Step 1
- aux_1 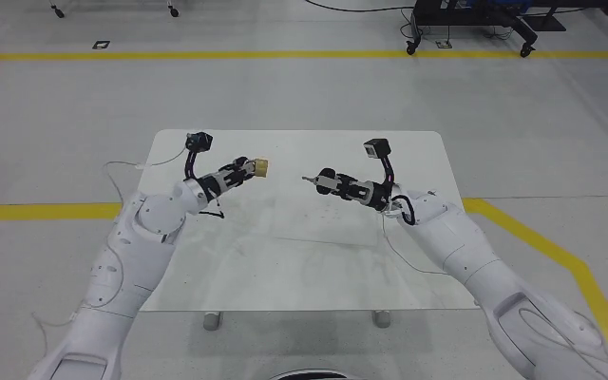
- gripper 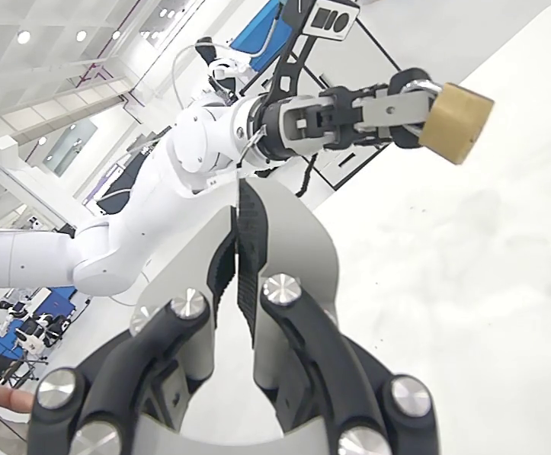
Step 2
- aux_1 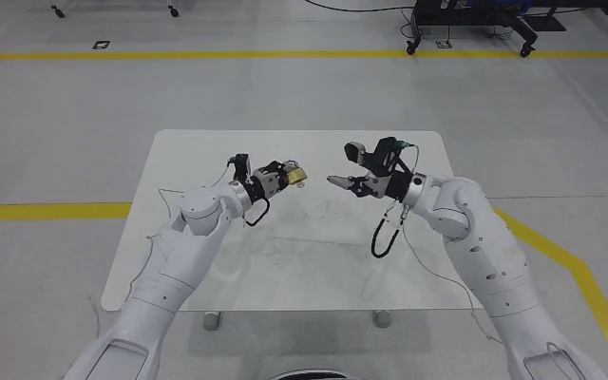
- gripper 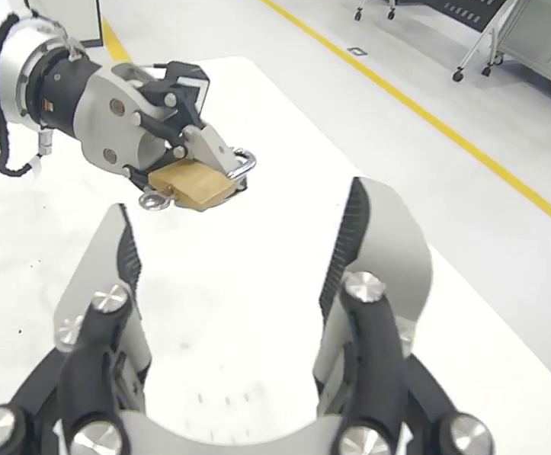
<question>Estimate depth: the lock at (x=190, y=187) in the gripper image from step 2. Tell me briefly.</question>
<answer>Approximately 8.4 inches.</answer>
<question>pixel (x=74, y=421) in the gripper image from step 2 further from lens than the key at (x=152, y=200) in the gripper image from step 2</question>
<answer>no</answer>
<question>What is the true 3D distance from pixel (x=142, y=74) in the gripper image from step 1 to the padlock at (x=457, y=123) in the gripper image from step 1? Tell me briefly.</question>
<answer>Roughly 269.7 inches in a straight line.</answer>
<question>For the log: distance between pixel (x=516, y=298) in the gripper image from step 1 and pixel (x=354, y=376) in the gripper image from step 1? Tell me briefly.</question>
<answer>roughly 11.7 inches</answer>
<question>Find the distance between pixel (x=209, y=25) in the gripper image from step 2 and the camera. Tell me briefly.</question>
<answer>105.8 inches.</answer>
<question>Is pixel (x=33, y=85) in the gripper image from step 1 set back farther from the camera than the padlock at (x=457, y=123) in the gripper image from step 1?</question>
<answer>yes</answer>
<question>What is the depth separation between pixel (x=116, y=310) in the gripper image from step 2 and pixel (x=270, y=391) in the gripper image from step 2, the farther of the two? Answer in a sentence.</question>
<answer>Pixel (x=270, y=391) in the gripper image from step 2 sits 10.1 inches further back.</answer>
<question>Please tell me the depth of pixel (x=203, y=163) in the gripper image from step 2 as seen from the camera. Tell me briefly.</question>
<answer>Looks like 9.1 inches.</answer>
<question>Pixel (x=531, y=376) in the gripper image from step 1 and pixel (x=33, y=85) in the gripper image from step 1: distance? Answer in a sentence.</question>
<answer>They're about 261.1 inches apart.</answer>
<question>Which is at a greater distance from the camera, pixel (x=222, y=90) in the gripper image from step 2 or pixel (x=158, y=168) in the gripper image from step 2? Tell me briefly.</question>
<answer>pixel (x=222, y=90) in the gripper image from step 2</answer>
